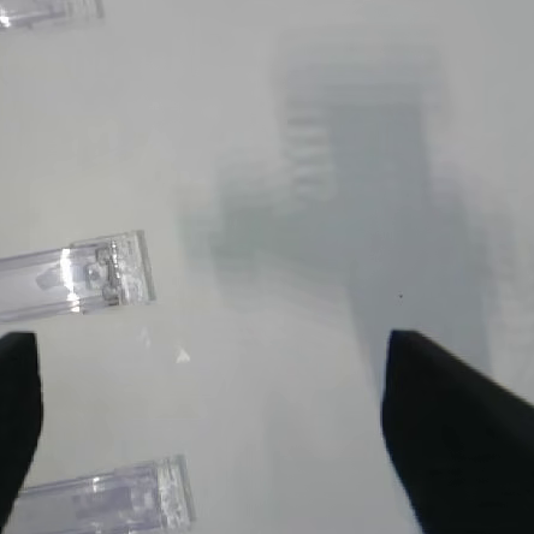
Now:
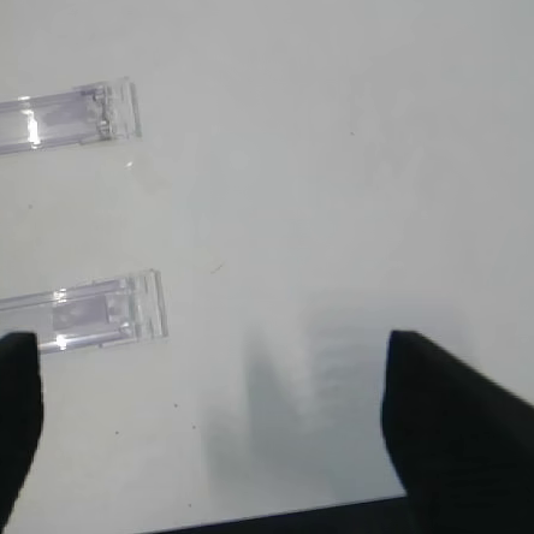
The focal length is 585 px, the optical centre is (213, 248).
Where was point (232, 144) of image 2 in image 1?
[263, 312]
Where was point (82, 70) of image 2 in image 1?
[78, 213]
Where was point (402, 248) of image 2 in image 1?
hidden
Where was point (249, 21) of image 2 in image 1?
[286, 144]
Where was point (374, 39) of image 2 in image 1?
[442, 173]
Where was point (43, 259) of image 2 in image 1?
[57, 445]
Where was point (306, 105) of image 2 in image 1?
[350, 262]
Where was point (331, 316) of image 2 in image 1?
[363, 505]
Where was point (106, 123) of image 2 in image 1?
[113, 284]
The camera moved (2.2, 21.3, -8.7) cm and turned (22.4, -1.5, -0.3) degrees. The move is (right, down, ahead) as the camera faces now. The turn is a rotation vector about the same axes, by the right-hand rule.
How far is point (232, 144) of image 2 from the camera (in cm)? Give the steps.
Same point in image 1: (263, 312)
Lens distortion: small
With the camera's turn undone = (263, 312) rotated by (-22.4, 1.5, 0.3) degrees = (285, 568)
Parallax in y = 568 - 144 = 424 px
Pixels from centre = 568 - 248 = 320 px
Depth = (focal length · move down - pixels from centre · move ahead) / parallax = (585 · 21.3 - 320 · (-8.7)) / 424 = (12460.5 - (-2784)) / 424 = 15244.5 / 424 = 36.0 cm
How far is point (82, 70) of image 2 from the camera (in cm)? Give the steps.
Same point in image 1: (78, 213)
Lens distortion: small
With the camera's turn undone = (78, 213) rotated by (-22.4, 1.5, 0.3) degrees = (87, 448)
Parallax in y = 448 - 70 = 378 px
Pixels from centre = 448 - 248 = 200 px
Depth = (focal length · move down - pixels from centre · move ahead) / parallax = (585 · 21.3 - 200 · (-8.7)) / 378 = (12460.5 - (-1740)) / 378 = 14200.5 / 378 = 37.6 cm
